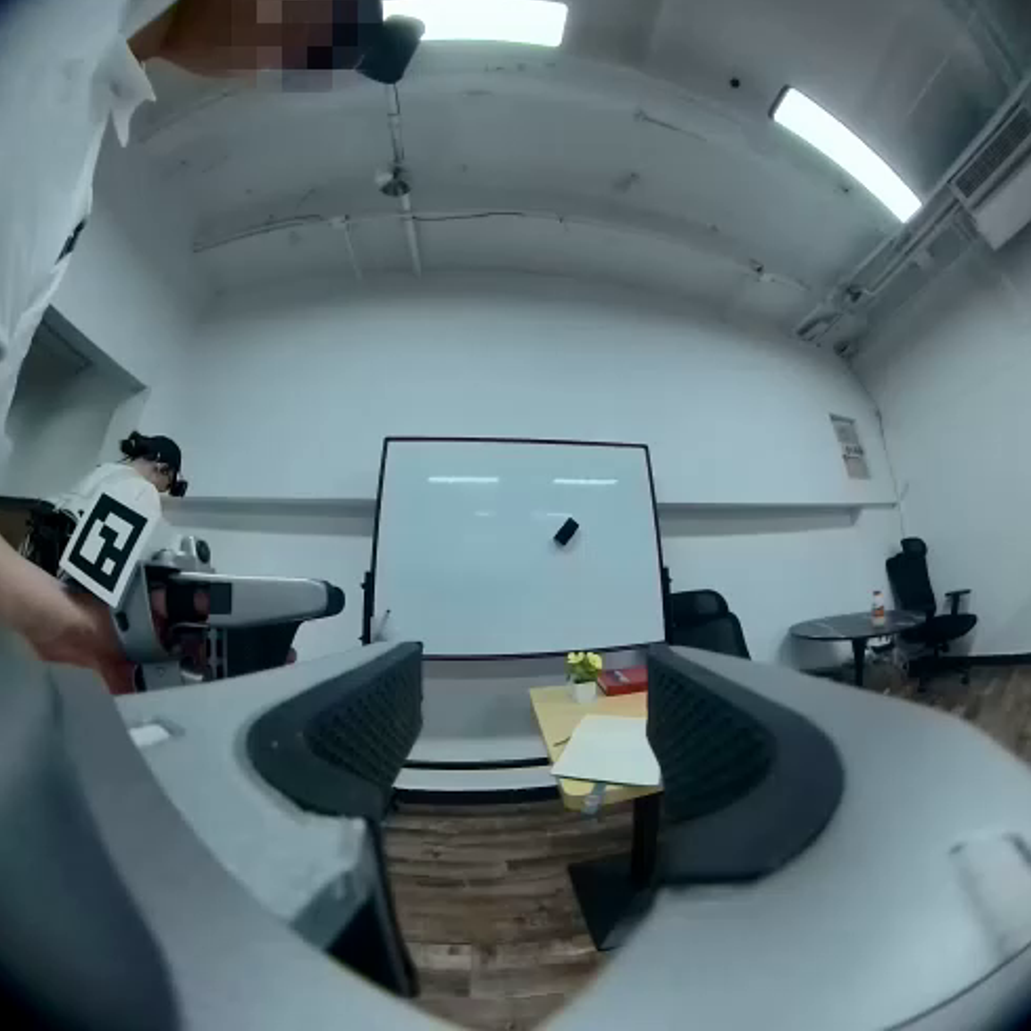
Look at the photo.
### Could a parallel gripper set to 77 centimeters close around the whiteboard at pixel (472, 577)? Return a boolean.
false

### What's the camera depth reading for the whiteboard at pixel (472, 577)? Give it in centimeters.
approximately 122 centimeters

